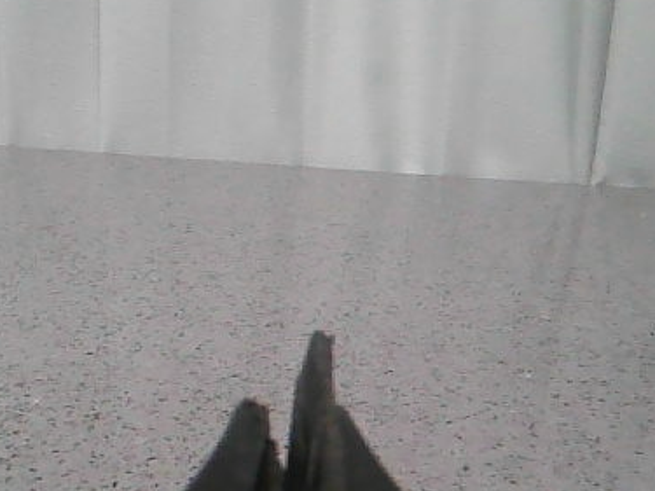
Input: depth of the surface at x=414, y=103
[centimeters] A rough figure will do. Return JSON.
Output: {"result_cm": 75}
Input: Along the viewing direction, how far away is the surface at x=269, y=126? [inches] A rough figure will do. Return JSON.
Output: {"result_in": 30}
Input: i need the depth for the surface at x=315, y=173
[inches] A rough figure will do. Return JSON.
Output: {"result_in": 29}
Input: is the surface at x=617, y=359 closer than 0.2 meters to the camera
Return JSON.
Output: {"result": false}
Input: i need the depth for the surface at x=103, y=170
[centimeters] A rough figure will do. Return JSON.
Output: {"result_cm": 71}
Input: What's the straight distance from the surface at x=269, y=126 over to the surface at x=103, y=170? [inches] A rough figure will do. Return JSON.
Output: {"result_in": 6}
